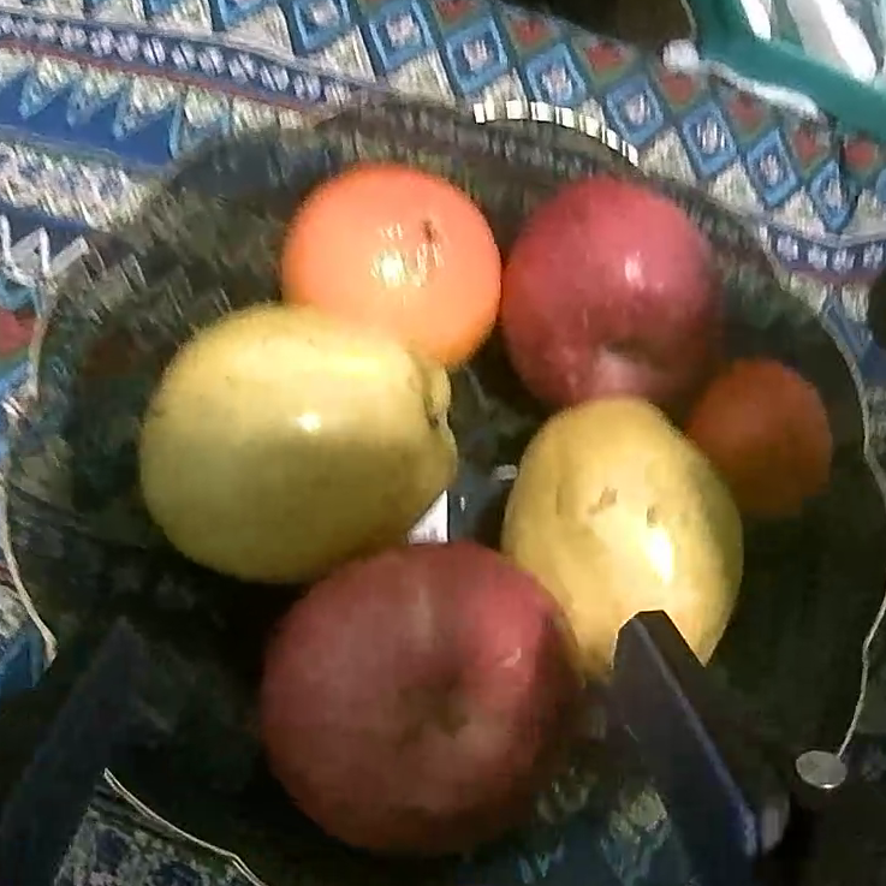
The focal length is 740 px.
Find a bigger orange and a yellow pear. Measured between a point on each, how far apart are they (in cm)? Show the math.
Bigger orange: pixel (388, 247), depth ≈ 19.4 cm
Yellow pear: pixel (295, 441), depth ≈ 15.7 cm
Gap in the image plane ≈ 5.5 cm
Depth gap = 19.4 - 15.7 = 3.7 cm
Total distance = √(gap in the image plane² + depth gap²) = √(5.5² + 3.7²) = 6.6 cm
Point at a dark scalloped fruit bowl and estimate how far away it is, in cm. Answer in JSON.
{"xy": [595, 860], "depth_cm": 17.2}
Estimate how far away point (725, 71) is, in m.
0.395
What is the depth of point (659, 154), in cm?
28.0
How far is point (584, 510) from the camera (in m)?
0.165
